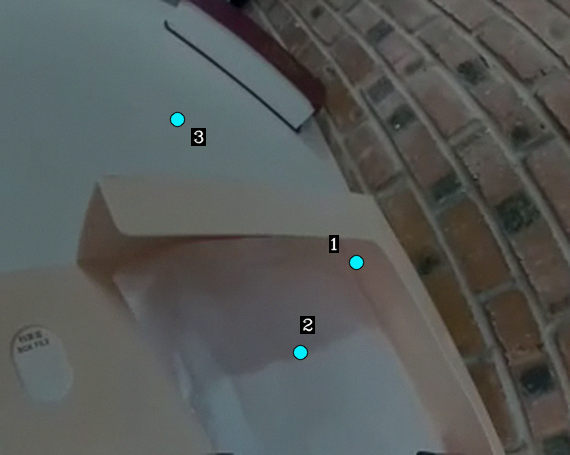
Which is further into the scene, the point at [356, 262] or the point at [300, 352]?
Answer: point at [356, 262]
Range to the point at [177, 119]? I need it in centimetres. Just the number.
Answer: 28.4
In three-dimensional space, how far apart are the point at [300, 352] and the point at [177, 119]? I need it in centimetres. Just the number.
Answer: 24.1
